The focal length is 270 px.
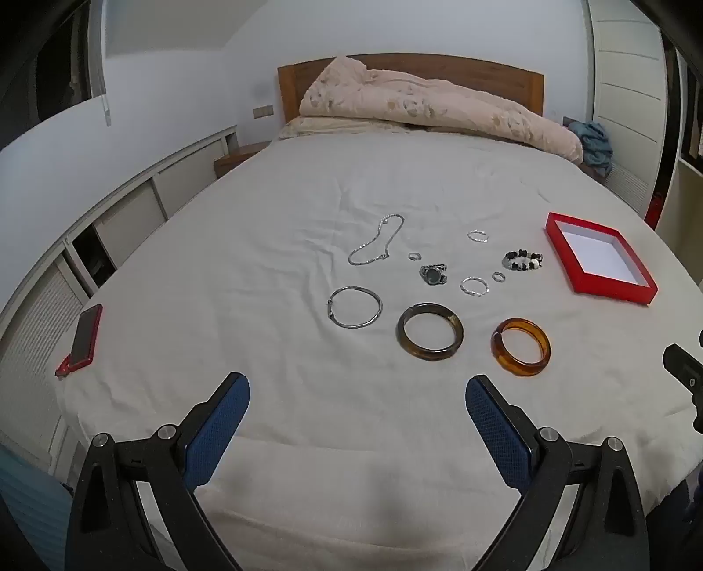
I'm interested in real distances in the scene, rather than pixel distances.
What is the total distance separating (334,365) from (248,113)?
2.145 metres

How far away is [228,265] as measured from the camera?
16.91 inches

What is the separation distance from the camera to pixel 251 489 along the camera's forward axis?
183 mm

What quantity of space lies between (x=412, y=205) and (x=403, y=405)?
1.371 feet

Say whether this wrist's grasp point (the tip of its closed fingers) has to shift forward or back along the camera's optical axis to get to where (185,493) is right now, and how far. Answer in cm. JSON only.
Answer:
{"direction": "back", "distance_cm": 9.0}

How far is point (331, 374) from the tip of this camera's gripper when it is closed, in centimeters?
14.8

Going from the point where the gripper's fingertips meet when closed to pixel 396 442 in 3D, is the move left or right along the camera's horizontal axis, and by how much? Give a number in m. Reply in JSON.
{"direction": "right", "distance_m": 0.035}

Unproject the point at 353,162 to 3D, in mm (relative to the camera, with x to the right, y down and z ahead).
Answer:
(-10, -435, 789)

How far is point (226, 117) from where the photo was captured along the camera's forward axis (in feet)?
4.956

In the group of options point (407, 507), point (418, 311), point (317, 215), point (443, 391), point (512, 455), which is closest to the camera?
point (512, 455)

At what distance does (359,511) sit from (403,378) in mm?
136

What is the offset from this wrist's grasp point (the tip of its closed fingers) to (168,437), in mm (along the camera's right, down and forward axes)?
(-56, 7, -72)

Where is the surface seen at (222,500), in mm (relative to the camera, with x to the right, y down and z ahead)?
(-122, 183, 172)

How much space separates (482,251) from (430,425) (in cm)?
29.5

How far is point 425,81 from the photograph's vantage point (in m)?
1.194

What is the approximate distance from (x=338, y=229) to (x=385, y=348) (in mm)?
266

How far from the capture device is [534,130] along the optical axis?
0.990 m

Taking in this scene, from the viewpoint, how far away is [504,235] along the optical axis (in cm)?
43.5

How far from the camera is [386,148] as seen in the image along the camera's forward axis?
0.921 metres

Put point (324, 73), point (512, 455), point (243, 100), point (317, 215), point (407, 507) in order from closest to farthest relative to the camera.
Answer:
1. point (512, 455)
2. point (407, 507)
3. point (317, 215)
4. point (324, 73)
5. point (243, 100)

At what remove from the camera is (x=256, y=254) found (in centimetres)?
44.3

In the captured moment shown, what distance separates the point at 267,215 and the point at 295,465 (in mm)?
503

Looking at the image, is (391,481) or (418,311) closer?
(391,481)

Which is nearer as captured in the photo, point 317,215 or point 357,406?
point 357,406

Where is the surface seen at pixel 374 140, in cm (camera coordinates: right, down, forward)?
(7.9, -69.6, 104.6)

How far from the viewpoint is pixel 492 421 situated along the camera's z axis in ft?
0.268

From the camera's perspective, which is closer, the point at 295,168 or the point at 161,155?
the point at 295,168
